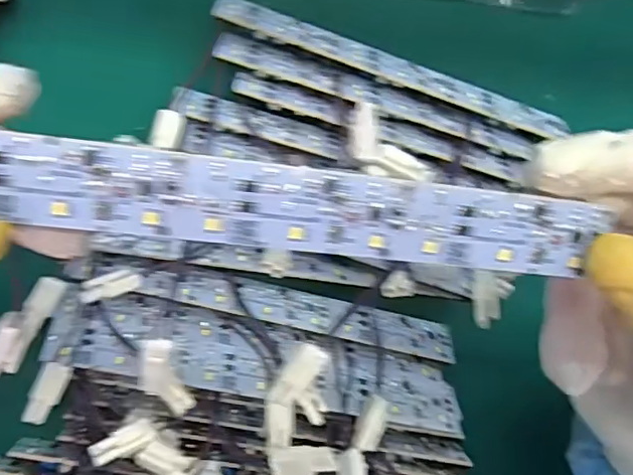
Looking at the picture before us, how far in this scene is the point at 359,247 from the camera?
173 mm

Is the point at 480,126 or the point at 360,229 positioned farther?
the point at 480,126

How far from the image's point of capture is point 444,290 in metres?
0.299

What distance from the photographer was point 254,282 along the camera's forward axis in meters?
0.300

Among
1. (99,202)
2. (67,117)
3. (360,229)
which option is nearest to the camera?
(99,202)

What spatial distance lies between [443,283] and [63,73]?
22.7cm

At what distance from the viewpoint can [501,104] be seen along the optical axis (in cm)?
32.3

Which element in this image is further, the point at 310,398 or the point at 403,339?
the point at 403,339

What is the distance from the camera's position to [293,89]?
0.986 ft

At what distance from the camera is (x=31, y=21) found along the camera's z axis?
0.297 meters

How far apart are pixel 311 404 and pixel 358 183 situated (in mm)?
126

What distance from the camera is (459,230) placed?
179 mm

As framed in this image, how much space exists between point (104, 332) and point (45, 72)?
14.6cm

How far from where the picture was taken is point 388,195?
0.170m

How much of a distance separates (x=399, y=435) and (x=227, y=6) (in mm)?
230

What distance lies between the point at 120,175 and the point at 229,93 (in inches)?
5.84

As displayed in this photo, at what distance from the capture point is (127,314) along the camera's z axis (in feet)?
0.892

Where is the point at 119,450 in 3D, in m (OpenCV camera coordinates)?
(-0.081, 0.087, 0.233)

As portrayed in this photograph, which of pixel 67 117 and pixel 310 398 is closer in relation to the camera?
pixel 310 398

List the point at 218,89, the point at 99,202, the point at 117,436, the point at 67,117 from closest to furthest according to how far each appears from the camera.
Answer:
the point at 99,202, the point at 117,436, the point at 218,89, the point at 67,117

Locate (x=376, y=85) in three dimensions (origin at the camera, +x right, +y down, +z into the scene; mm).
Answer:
(30, -78, 309)

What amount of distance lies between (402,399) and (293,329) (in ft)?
0.201

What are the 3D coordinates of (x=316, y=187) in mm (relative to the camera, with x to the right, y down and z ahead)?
(0, -14, 164)
